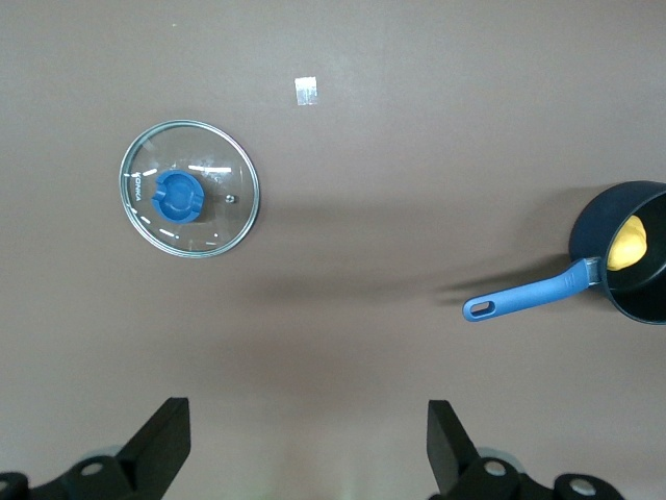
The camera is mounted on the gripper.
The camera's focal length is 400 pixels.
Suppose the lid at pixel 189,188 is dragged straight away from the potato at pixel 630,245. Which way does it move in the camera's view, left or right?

left

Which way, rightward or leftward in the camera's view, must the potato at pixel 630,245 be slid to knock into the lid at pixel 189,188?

leftward

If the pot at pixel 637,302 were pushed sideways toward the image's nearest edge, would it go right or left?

right

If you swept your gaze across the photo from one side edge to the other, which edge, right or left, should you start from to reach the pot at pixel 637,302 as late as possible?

left

